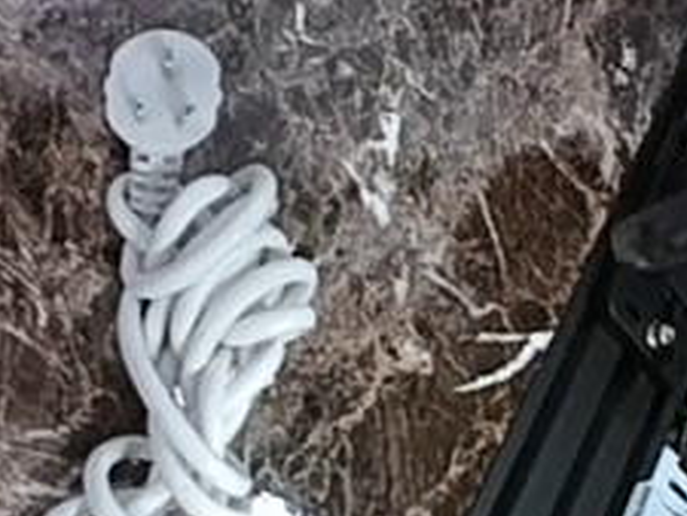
**A vertical line starts at the photo's centre and slides sideways. To reach a side edge without ever crossing the white plug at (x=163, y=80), which way should it slide, right or left?**
right

**Would a gripper nudging the white plug straight to the image's closest side edge push it left or right?**
left

